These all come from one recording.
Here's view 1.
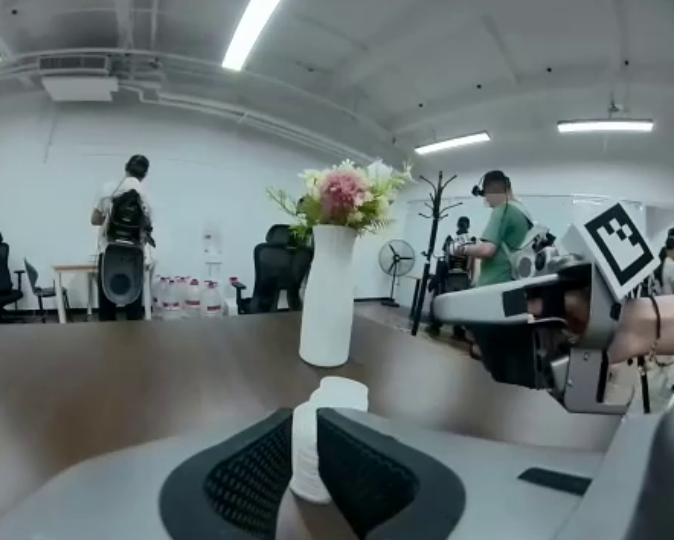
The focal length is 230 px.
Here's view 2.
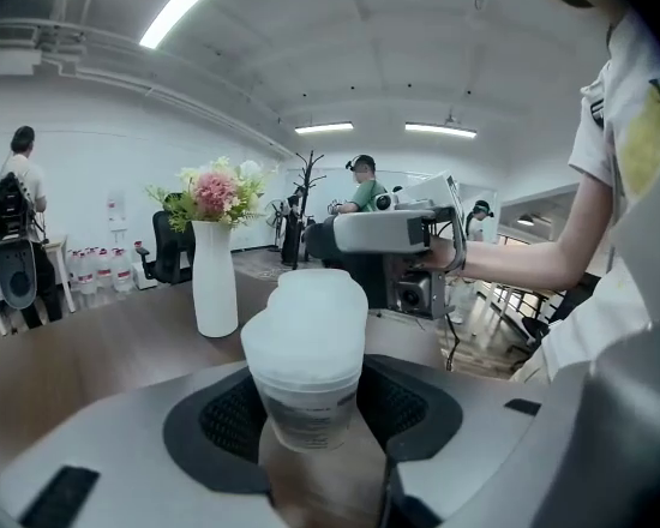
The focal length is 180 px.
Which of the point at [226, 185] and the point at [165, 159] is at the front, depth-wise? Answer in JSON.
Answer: {"estimate": "point at [226, 185]"}
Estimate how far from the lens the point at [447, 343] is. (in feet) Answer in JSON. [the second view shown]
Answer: {"estimate_ft": 5.5}
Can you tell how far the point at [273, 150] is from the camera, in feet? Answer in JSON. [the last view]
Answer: {"estimate_ft": 14.2}
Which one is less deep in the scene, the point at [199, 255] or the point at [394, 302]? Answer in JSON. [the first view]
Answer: {"estimate": "point at [199, 255]"}
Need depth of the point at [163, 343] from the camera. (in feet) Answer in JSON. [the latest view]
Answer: {"estimate_ft": 0.8}
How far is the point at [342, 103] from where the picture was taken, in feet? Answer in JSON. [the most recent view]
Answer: {"estimate_ft": 10.2}
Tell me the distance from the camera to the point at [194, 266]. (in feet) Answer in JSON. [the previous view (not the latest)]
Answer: {"estimate_ft": 8.8}
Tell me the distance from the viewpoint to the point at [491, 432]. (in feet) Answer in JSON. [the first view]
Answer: {"estimate_ft": 0.7}
